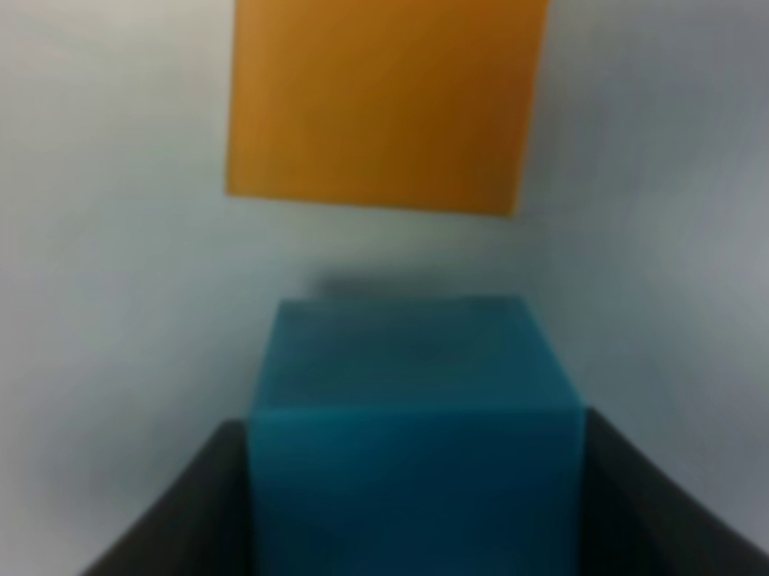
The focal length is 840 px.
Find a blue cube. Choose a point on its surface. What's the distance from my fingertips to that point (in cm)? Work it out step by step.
Where the fingertips would meet: at (391, 455), depth ≈ 12.0 cm
Blue cube: at (415, 427), depth ≈ 9.6 cm
Ahead = object depth − fingertip depth = 9.6 − 12.0 = -2.4 cm
Right of the fingertips ≈ 0.2 cm
Down from the fingertips ≈ -0.9 cm
Total distance = √(ahead² + right² + down²) = √((-2.4)² + 0.2² + (-0.9)²) = 2.6 cm
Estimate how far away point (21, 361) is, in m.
0.154
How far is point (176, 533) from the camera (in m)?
0.092
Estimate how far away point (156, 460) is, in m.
0.162
